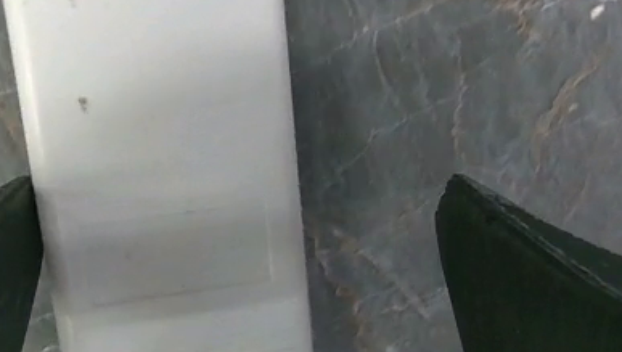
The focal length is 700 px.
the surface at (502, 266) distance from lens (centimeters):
11.6
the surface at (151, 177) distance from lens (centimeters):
13.7
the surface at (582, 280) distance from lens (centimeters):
9.4
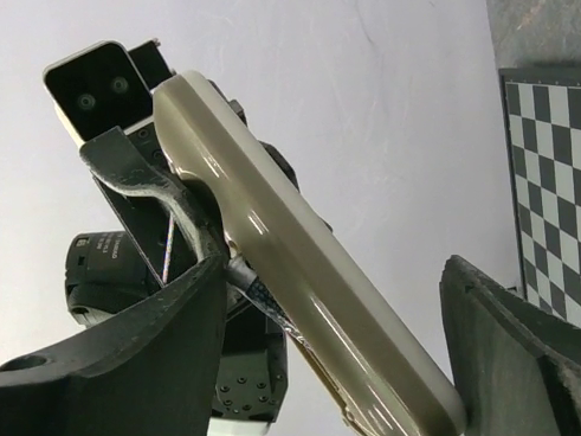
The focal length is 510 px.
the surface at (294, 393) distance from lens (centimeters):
79.9
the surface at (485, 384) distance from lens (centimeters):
10.1
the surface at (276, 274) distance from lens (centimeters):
13.8
